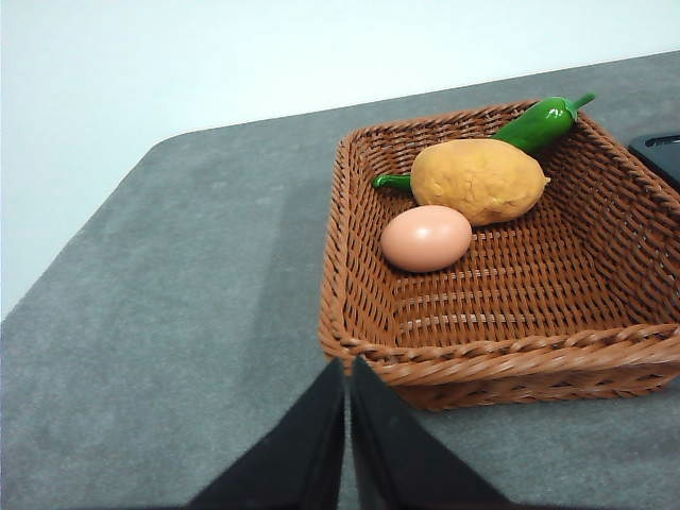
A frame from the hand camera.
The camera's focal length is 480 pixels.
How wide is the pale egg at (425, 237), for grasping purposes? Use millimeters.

60

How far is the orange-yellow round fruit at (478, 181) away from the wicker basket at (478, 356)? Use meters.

0.163

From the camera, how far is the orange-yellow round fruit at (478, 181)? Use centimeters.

32.4

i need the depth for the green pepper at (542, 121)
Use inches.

14.3

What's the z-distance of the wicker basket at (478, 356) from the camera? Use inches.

7.6

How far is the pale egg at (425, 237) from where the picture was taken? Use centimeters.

30.1

